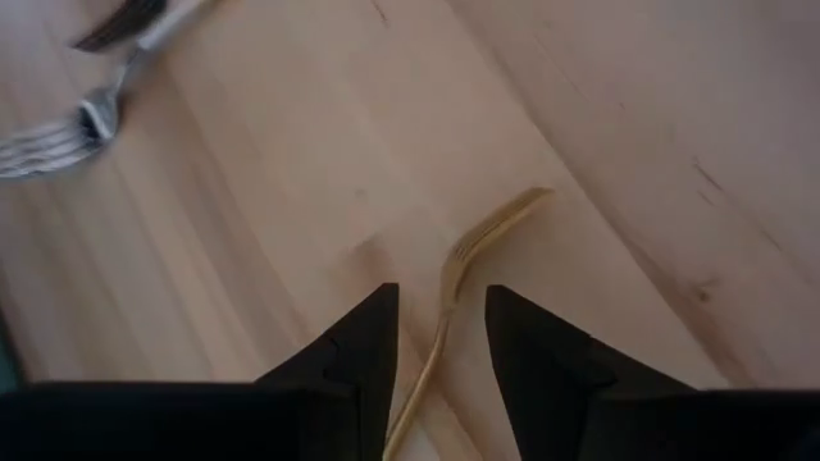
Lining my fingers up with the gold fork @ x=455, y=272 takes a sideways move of 0.5 cm right.
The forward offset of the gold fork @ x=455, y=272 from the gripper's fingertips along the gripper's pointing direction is 3.7 cm.
